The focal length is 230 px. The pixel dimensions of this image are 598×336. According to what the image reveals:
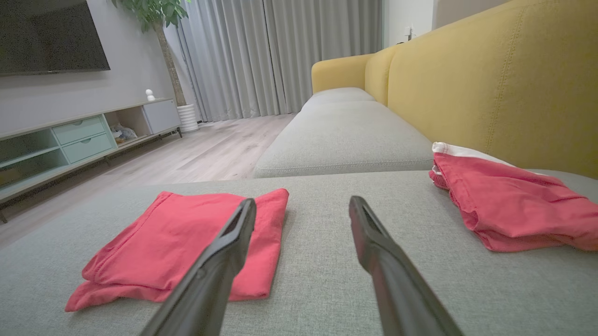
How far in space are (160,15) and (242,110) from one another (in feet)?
5.052

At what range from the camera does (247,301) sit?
0.214m

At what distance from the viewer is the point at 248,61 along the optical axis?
11.272 feet

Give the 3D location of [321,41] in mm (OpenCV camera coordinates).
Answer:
(308, -2046, 3205)

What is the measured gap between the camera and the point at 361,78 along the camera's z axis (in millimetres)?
2514

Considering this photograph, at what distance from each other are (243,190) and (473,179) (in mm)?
357

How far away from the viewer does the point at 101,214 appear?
42.8 cm

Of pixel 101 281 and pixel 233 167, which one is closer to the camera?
pixel 101 281

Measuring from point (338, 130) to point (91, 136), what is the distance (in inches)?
84.28

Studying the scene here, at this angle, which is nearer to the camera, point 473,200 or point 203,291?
point 203,291

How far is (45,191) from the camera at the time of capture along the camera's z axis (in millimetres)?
1773

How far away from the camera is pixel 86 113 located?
6.891ft

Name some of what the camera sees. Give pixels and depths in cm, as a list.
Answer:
- red garment (186,242): 26.0 cm

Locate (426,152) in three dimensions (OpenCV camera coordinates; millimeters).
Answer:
(336, -90, 604)

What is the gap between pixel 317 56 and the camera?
3.283 m

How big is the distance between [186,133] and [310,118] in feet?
8.643

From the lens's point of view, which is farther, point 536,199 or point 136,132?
point 136,132

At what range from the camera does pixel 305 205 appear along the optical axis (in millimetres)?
347
